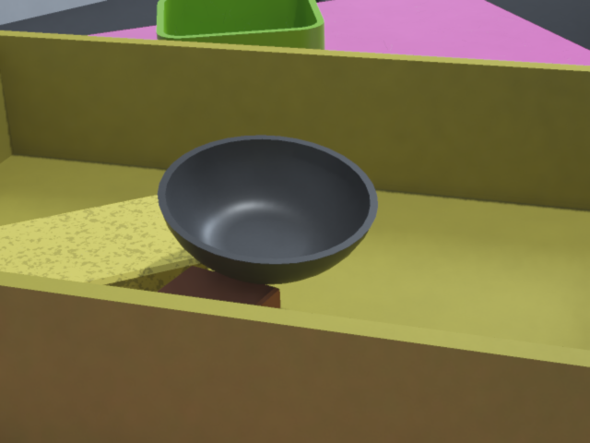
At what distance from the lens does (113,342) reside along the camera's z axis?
358 millimetres

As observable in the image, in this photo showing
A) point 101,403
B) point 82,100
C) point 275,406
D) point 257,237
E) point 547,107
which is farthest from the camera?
point 82,100

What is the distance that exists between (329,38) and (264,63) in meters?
0.275

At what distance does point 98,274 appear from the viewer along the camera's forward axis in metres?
0.455

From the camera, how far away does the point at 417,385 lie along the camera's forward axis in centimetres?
32.7

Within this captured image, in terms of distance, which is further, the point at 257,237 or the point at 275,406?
the point at 257,237

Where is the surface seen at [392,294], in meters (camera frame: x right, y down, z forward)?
(0.043, 0.032, 0.488)

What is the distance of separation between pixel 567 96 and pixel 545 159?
1.37 inches

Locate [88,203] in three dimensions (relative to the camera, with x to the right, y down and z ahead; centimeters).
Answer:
(-10.9, -1.0, 58.7)

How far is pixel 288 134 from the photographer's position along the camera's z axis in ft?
1.940

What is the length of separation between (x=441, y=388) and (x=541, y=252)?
8.21 inches

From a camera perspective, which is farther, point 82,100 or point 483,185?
point 82,100

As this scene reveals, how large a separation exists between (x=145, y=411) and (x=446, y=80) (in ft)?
0.848

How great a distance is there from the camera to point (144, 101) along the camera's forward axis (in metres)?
0.611

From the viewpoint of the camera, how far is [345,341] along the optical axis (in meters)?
0.329

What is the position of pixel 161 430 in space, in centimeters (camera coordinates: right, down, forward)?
(-4.4, 6.9, 36.8)

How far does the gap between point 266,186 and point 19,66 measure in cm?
23.2

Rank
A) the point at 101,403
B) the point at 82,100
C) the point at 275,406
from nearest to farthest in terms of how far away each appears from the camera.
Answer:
the point at 275,406 < the point at 101,403 < the point at 82,100

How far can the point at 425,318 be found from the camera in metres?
0.469

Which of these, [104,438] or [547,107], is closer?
[104,438]

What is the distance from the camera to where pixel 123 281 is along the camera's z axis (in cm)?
45.4

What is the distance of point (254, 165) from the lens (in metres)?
0.460

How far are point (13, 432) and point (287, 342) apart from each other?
118 millimetres
